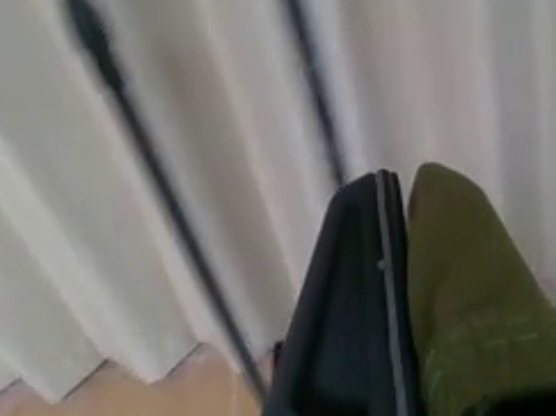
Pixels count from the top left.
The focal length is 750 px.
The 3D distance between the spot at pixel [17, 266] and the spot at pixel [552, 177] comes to 845mm.
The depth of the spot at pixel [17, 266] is 1217mm.
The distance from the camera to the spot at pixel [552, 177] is 1102mm.
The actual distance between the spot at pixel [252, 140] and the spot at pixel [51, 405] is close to 735mm.
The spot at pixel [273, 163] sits 1051mm from the camera.
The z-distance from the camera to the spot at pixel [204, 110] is 1010mm.
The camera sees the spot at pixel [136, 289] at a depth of 1240mm.
